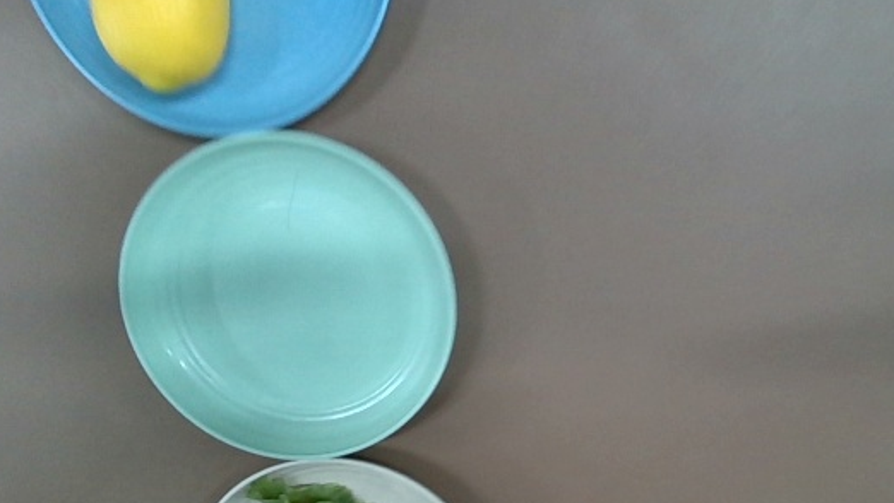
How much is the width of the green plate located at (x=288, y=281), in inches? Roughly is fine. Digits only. 7
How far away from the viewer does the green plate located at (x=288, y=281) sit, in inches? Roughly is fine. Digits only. 15
